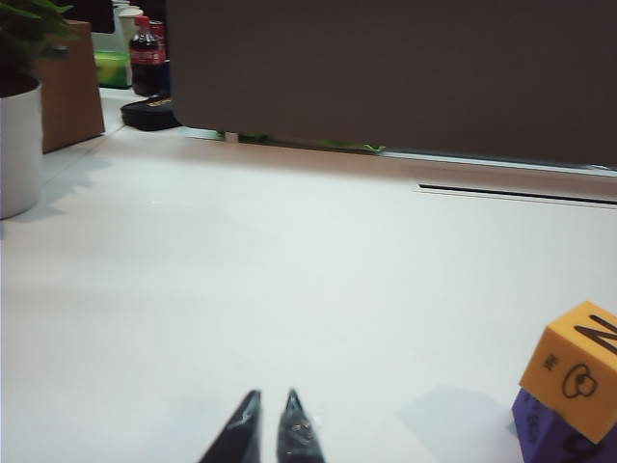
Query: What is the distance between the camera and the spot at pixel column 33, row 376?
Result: Close to 12.2 inches.
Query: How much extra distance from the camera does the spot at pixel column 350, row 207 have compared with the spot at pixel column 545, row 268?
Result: 3.6 inches farther.
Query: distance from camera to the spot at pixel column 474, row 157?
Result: It's about 32.1 inches away.
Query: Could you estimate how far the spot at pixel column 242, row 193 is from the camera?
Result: 23.7 inches, roughly.
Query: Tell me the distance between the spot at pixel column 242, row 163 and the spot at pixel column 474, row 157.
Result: About 16.9 inches apart.
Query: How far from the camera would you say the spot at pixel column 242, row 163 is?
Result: Looks like 27.5 inches.
